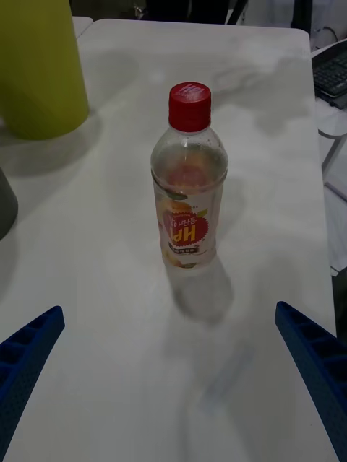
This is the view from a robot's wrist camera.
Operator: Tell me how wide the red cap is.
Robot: 3cm
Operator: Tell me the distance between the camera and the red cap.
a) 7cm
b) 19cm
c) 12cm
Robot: b)
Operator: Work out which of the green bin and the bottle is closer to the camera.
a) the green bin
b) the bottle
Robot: b)
